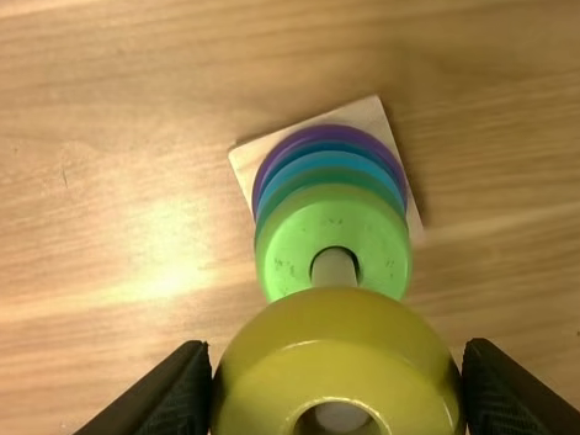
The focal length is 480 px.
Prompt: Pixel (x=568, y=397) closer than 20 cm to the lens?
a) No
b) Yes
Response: a

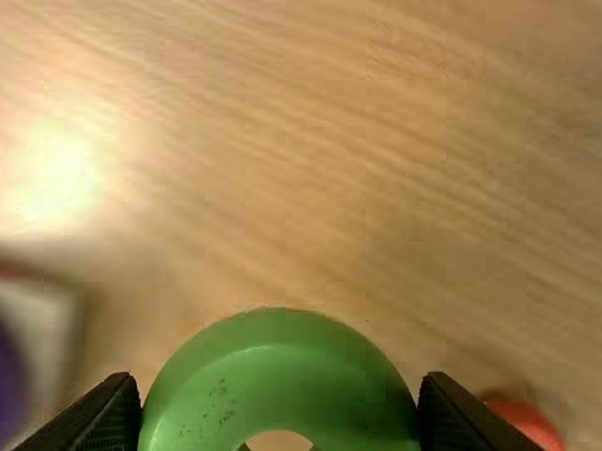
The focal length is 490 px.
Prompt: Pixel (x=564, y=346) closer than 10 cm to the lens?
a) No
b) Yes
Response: a

